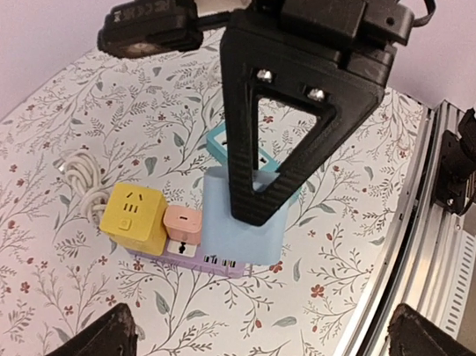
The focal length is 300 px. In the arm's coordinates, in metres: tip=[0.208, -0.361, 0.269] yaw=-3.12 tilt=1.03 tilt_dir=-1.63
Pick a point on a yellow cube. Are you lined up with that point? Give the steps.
Yellow cube: pixel (132, 221)
Going straight down, the gripper lands at: (230, 341)
Error right in the picture: about -0.111 m
Error up in the picture: about 0.109 m
Picture right, in the arm's axes = (cos(yaw), sin(yaw)) = (cos(-3.12), sin(-3.12)) = (-1.000, -0.022)
Picture up, in the arm's axes = (-sin(yaw), cos(yaw)) = (0.022, -1.000)
Move = error right * picture right + error up * picture up = -0.111 * (-1.000, -0.022) + 0.109 * (0.022, -1.000) = (0.113, -0.107) m
Target = tip + move = (0.208, -0.361) + (0.113, -0.107) = (0.321, -0.468) m
Distance to move = sqrt(0.113^2 + (-0.107)^2) = 0.156 m
Lined up (within 0.02 m)? 0.156 >= 0.02, so no
